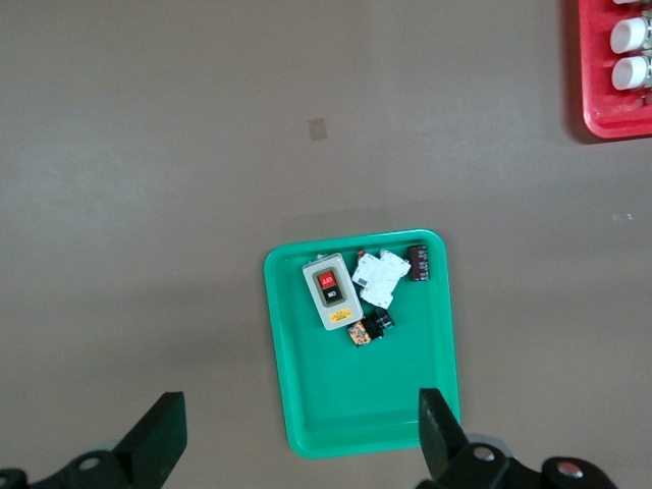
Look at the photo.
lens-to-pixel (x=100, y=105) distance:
22.3 inches
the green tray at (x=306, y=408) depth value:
24.5 inches
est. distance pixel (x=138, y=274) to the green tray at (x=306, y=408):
13.1 inches
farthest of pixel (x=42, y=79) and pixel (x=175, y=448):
pixel (x=42, y=79)
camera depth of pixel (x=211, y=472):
25.1 inches
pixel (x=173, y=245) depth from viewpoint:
23.3 inches
